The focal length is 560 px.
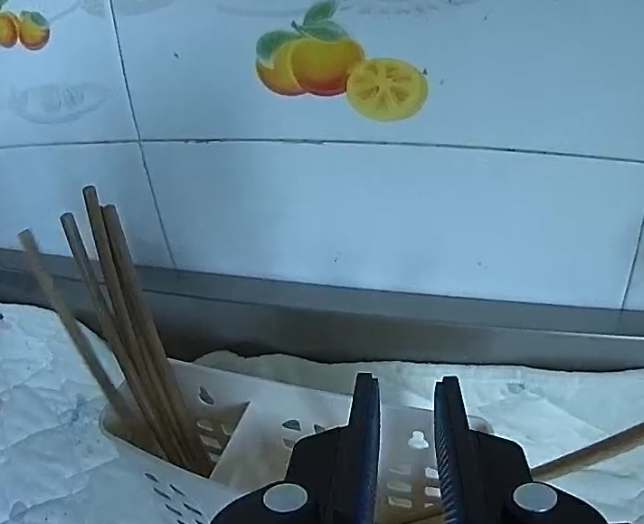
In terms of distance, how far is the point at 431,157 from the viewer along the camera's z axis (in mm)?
312

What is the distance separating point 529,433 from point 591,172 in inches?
7.41

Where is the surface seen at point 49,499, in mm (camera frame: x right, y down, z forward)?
(-228, 190, 386)

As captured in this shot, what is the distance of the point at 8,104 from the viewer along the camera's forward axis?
1.263ft

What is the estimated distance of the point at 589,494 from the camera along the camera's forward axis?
0.335 meters

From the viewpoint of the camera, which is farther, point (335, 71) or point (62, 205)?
point (62, 205)

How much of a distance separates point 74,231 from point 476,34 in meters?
0.232

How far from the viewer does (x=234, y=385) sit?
297 millimetres

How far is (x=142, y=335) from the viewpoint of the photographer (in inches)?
11.65

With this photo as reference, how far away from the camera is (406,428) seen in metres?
0.274

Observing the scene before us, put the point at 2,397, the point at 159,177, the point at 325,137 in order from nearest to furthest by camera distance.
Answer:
the point at 325,137 → the point at 159,177 → the point at 2,397

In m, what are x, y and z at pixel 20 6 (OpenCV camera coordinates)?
(-0.225, -0.179, 0.329)

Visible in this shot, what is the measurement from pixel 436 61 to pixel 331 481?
24.4 centimetres

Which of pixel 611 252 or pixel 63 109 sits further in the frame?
pixel 63 109

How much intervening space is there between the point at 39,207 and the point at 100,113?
0.132m

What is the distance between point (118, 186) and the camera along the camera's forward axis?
399mm

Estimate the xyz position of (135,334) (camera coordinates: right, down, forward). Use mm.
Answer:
(-103, 39, 292)

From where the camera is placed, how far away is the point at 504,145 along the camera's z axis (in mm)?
294

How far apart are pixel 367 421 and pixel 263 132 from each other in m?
0.260

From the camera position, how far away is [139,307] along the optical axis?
0.964ft

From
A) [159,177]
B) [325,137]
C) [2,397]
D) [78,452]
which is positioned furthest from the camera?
[2,397]

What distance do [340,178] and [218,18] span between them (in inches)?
4.84

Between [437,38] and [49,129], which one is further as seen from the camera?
[49,129]
